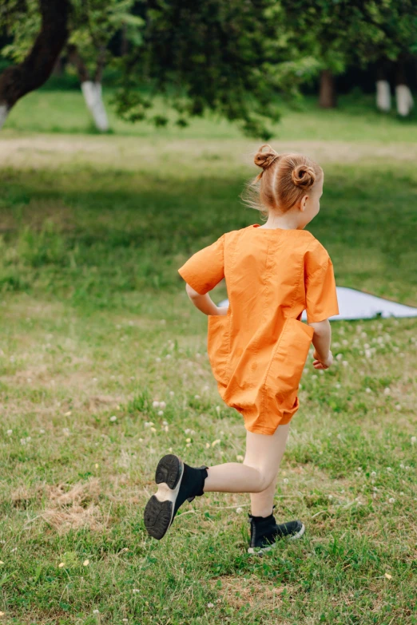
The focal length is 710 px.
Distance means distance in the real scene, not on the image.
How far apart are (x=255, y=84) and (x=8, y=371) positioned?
10.4 metres

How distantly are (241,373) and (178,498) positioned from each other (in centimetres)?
60

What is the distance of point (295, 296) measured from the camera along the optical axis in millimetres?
3018

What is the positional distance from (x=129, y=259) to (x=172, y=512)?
6448mm

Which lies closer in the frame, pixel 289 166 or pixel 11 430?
pixel 289 166

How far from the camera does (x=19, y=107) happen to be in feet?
107

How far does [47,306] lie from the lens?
7484 millimetres

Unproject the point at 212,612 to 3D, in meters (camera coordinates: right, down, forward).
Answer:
(0.01, 1.23, 2.90)

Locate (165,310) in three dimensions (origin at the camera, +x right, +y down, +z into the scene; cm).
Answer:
(-45, -3, 740)

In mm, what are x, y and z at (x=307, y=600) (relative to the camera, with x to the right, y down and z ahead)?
(418, 1211, 2969)

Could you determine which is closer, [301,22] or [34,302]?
[34,302]

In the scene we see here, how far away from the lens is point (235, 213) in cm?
1222

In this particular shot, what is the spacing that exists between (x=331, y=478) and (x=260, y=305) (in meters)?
1.46

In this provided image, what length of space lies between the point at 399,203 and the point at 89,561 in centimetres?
1186

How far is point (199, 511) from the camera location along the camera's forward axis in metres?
3.71

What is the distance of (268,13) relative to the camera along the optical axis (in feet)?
46.6

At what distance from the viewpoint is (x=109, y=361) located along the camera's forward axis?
229 inches

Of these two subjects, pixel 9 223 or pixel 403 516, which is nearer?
pixel 403 516

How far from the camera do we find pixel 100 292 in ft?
25.8

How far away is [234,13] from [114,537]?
12.0 m

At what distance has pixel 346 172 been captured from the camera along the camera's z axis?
1780 cm

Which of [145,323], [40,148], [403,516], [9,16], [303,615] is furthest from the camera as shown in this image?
[40,148]

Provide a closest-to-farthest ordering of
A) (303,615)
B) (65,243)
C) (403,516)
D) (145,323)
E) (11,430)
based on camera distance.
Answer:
(303,615)
(403,516)
(11,430)
(145,323)
(65,243)
